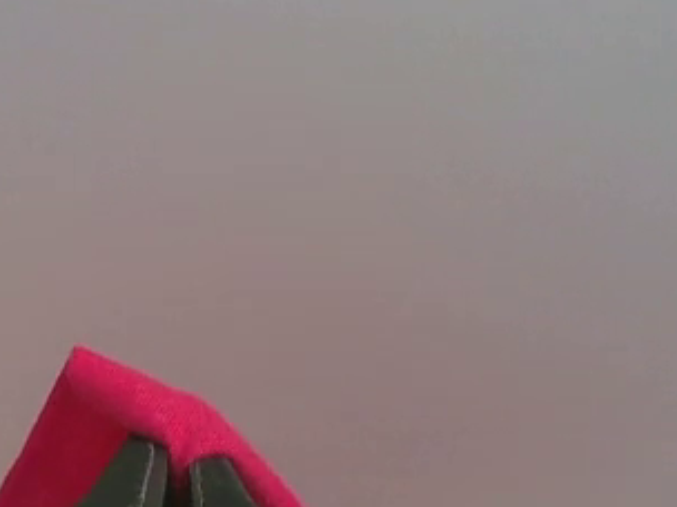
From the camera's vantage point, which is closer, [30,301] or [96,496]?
[96,496]

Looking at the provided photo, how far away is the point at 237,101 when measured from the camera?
284 millimetres

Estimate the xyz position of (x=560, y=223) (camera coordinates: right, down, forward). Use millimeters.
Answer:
(86, -11, 372)

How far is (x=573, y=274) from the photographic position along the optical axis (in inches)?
15.63

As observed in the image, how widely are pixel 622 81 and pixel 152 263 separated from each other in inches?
6.98

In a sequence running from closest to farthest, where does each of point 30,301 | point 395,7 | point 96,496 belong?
point 96,496 → point 395,7 → point 30,301

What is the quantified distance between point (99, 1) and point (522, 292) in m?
0.225

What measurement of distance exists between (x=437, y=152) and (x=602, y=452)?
267 mm

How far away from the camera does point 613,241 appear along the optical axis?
0.390m

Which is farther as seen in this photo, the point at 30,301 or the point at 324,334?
the point at 324,334

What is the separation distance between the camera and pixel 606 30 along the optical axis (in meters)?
0.316

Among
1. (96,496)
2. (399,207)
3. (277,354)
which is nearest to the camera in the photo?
(96,496)

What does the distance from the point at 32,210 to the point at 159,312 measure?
0.069m

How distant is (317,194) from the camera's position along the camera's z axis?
320 mm

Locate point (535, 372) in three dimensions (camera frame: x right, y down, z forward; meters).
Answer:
(0.093, 0.058, 0.439)

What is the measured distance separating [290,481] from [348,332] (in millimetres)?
106

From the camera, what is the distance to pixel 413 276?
36.5 cm

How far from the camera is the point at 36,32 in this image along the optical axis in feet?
0.809

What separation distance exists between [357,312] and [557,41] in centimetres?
12.6

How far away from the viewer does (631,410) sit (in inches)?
19.44

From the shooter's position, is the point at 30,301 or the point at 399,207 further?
the point at 399,207

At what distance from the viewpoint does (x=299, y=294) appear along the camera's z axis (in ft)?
1.149

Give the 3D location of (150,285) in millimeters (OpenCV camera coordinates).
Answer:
(-70, 12, 321)
